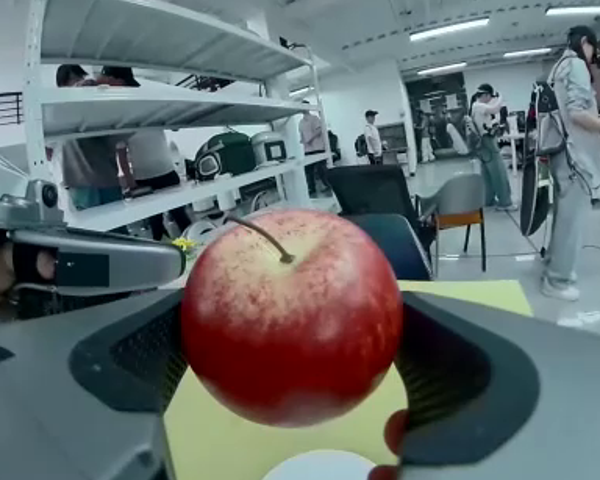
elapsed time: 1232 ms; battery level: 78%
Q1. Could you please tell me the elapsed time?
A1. The elapsed time is 1232 ms.

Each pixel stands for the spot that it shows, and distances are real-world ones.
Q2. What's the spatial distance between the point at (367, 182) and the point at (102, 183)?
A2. Approx. 142.5 cm

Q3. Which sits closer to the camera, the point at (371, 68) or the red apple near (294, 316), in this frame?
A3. The red apple near (294, 316)

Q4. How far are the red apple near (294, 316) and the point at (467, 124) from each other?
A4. Approx. 325.1 cm

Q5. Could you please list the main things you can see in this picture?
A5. I can see an apple, gripper jaws, a yellow surface, part of a white round object, chairs, metal shelves and several people.

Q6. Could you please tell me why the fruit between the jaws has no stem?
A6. Actually, the fruit does have a stem, which is visible at its top.

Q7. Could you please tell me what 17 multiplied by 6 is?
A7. It is 102.

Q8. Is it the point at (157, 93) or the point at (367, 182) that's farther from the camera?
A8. The point at (367, 182)

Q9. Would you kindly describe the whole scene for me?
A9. A gripper is holding a piece of fruit above a yellow surface in a bright indoor room. Behind it are chairs and a white shelving unit with some items on it. Several people are standing in the background.

